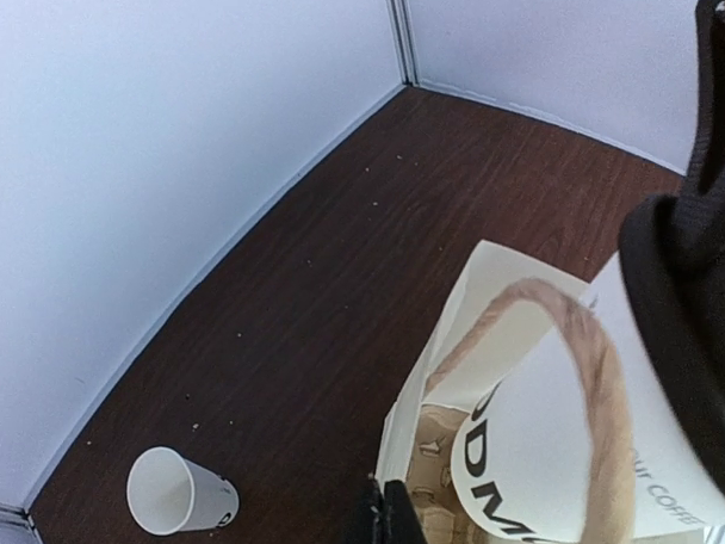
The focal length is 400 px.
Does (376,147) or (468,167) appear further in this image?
(376,147)

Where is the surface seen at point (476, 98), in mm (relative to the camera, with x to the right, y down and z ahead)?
(225, -351, 736)

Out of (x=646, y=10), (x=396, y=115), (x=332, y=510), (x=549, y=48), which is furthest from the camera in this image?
(x=396, y=115)

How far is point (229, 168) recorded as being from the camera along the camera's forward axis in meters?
0.61

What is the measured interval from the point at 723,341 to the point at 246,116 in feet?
2.12

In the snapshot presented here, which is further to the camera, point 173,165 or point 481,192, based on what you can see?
point 481,192

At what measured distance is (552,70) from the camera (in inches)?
24.14

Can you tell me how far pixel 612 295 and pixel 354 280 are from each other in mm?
472

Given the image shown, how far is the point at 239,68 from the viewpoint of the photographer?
1.765 feet

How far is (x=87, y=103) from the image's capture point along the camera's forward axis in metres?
0.39

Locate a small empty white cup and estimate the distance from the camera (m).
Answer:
(178, 493), 0.364 m

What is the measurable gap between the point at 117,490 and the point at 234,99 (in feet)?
1.95

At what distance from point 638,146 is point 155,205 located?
821 millimetres

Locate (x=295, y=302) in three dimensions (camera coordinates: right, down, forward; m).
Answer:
(-0.092, 0.041, 0.541)

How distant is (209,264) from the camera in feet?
2.08

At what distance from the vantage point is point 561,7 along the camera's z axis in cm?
51.0

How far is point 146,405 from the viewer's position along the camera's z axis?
0.50m

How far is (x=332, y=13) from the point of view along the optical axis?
61.5cm
